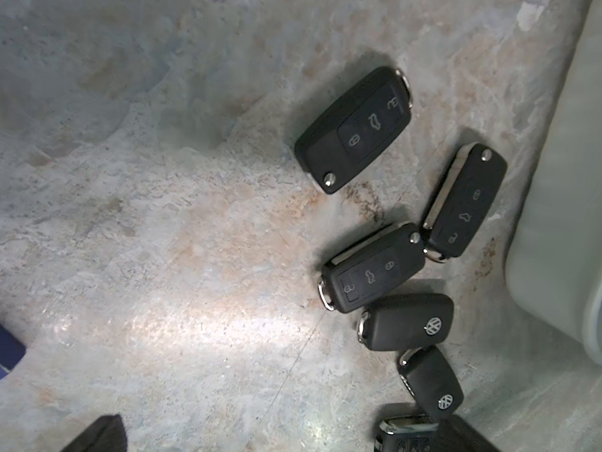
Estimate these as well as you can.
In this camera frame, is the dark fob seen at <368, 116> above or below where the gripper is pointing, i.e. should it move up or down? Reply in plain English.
It's up.
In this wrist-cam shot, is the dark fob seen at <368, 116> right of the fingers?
Yep
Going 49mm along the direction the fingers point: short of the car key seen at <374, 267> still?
Yep
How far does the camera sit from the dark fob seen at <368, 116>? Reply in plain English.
Maybe 155mm.
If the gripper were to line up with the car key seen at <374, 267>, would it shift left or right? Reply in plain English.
I'm going with right.
